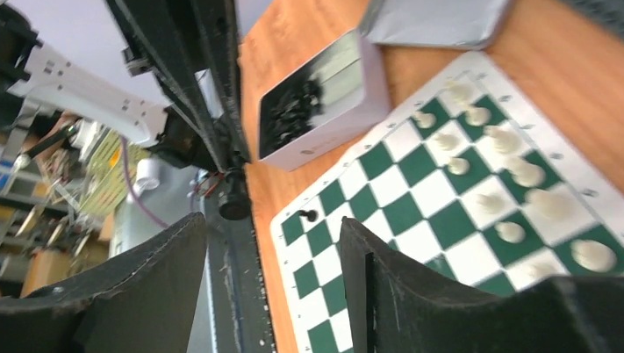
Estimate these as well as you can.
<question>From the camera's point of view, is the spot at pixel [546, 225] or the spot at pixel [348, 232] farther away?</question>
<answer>the spot at pixel [546, 225]</answer>
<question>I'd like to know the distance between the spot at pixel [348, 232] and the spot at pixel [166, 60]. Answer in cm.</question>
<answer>14 centimeters</answer>
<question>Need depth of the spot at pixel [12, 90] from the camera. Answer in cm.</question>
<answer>42 centimeters</answer>
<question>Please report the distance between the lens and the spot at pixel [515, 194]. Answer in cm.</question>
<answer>32 centimeters</answer>
